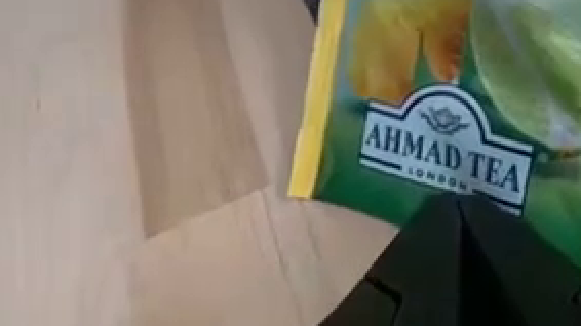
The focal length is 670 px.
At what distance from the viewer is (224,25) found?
0.150 metres

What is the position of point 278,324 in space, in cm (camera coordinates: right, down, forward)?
(-0.2, 3.1, 13.1)

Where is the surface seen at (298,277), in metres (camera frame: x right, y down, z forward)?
(0.002, 0.022, 0.131)

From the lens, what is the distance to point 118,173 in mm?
156

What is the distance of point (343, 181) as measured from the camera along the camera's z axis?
12.2 cm

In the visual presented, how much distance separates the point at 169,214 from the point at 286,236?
2.8 centimetres

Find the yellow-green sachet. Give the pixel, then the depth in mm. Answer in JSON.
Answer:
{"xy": [483, 44], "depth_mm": 102}

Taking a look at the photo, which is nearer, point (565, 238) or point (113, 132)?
point (565, 238)

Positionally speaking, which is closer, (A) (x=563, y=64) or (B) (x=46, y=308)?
(A) (x=563, y=64)

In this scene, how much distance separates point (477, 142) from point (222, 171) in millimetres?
59

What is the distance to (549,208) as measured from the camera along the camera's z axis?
9.8cm

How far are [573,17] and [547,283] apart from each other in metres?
0.045

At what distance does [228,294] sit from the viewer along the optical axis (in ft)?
0.451

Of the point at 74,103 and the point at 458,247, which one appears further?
the point at 74,103

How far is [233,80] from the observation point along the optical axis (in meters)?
0.146

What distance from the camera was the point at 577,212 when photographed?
0.096 meters

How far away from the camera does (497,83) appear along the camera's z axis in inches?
3.96

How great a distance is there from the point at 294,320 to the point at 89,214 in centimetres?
5.6
